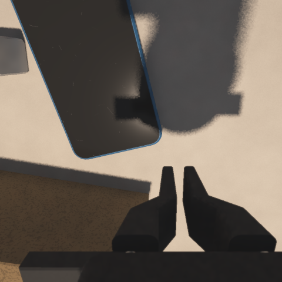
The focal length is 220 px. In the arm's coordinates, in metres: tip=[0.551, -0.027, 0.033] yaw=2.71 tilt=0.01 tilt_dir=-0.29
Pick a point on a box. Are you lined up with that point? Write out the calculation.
Box: pixel (37, 220)
Going straight down, the gripper lands at: (170, 133)
Offset right in the image ≈ -0.095 m
Offset up in the image ≈ -0.046 m
Image right, in the arm's axes = (cos(yaw), sin(yaw)) = (cos(2.71), sin(2.71)) = (-0.908, 0.418)
Image up, in the arm's axes = (-sin(yaw), cos(yaw)) = (-0.418, -0.908)
Move = offset right * image right + offset up * image up = -0.095 * (-0.908, 0.418) + (-0.046) * (-0.418, -0.908) = (0.105, 0.002) m
Goal = tip + move = (0.551, -0.027) + (0.105, 0.002) = (0.656, -0.025) m
Distance to move = sqrt(0.105^2 + 0.002^2) = 0.105 m
Lined up (within 0.02 m)? 0.105 >= 0.02, so no
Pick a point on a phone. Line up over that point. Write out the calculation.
Phone: pixel (93, 73)
Going straight down, the gripper lands at: (170, 133)
Offset right in the image ≈ -0.059 m
Offset up in the image ≈ 0.049 m
Image right, in the arm's axes = (cos(yaw), sin(yaw)) = (cos(2.71), sin(2.71)) = (-0.908, 0.418)
Image up, in the arm's axes = (-sin(yaw), cos(yaw)) = (-0.418, -0.908)
Move = offset right * image right + offset up * image up = -0.059 * (-0.908, 0.418) + 0.049 * (-0.418, -0.908) = (0.033, -0.069) m
Goal = tip + move = (0.551, -0.027) + (0.033, -0.069) = (0.584, -0.096) m
Distance to move = sqrt(0.033^2 + (-0.069)^2) = 0.076 m
Lined up before moving (within 0.02 m)? 0.076 >= 0.02, so no
